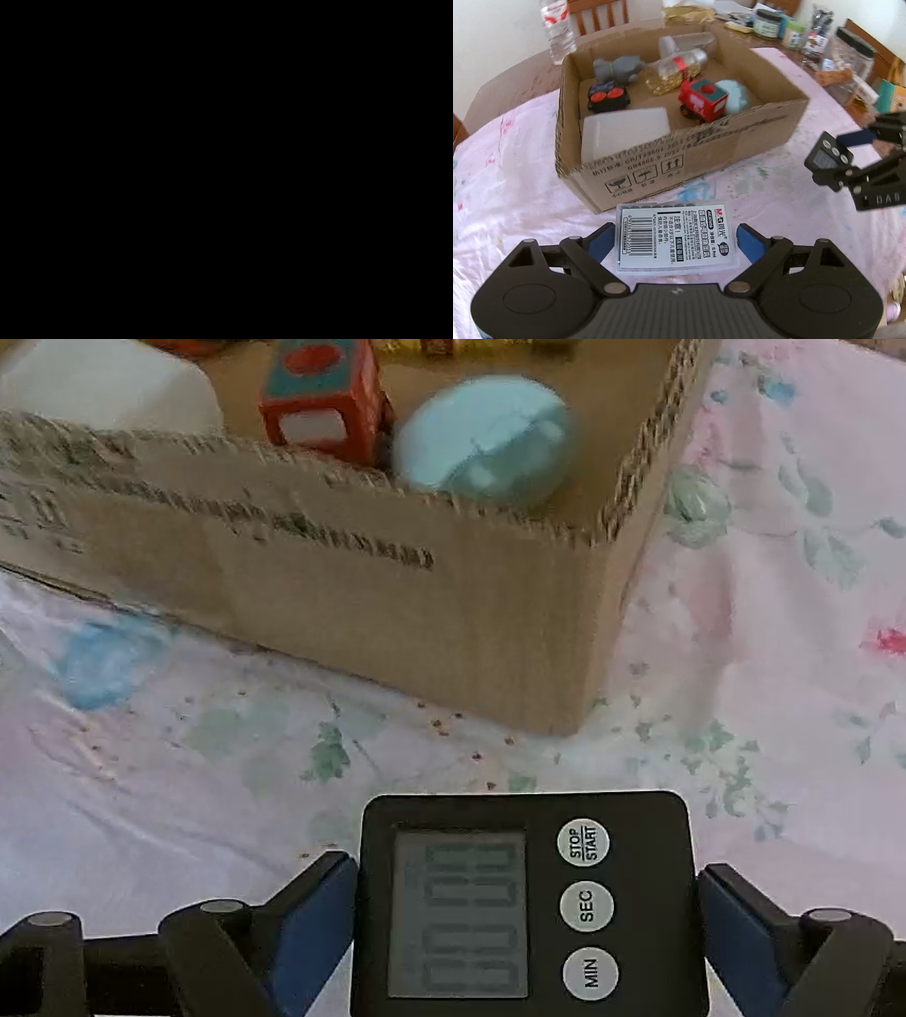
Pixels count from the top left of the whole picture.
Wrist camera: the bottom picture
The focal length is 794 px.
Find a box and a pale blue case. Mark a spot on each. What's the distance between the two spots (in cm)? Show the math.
Box: pixel (342, 568), depth ≈ 17.4 cm
Pale blue case: pixel (487, 440), depth ≈ 22.0 cm
Difference in the image plane ≈ 5.4 cm
Depth difference = 22.0 - 17.4 = 4.6 cm
Total distance = sqrt(difference in the image plane^2 + depth difference^2) = sqrt(5.4^2 + 4.6^2) = 7.1 cm
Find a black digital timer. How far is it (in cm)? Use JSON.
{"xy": [529, 912], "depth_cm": 13.0}
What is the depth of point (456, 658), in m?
0.19
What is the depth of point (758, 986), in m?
0.10
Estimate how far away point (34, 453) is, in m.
0.17
